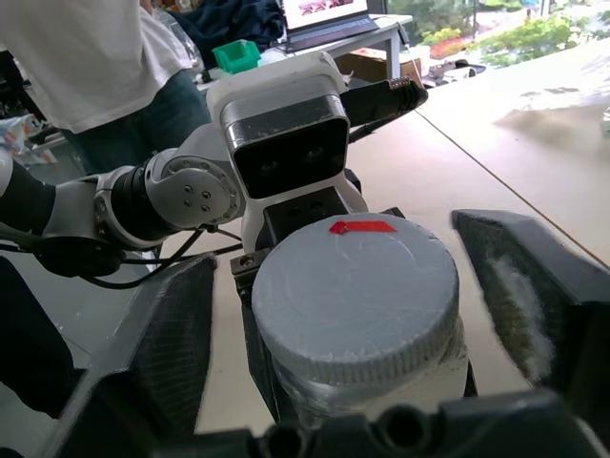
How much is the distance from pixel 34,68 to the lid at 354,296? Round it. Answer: 1.09m.
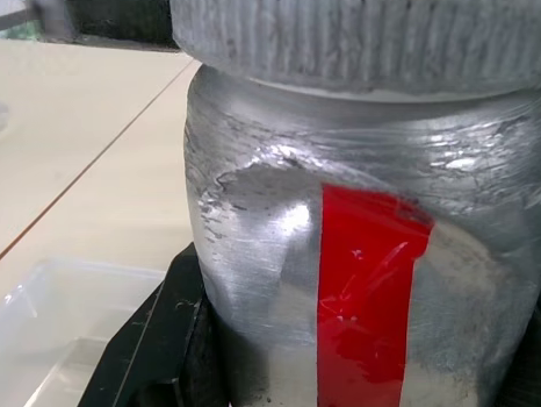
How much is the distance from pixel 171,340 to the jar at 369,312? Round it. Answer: 0.03m.
